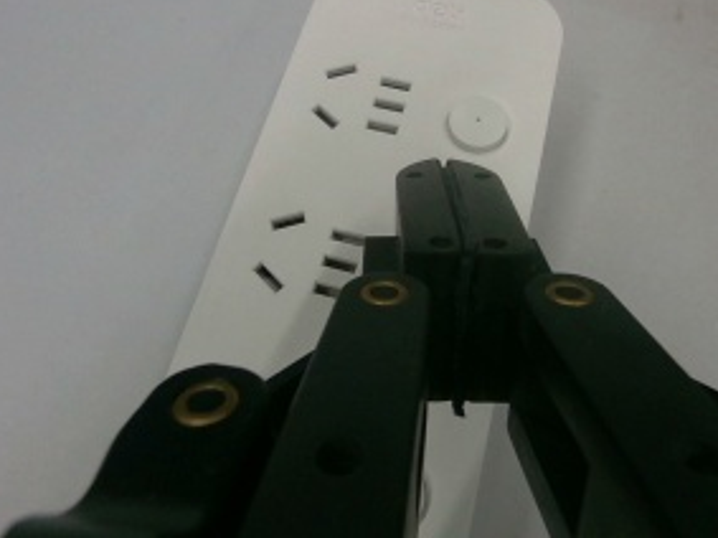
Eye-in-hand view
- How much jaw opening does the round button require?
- 1.5cm.
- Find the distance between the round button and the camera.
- 13.3cm.
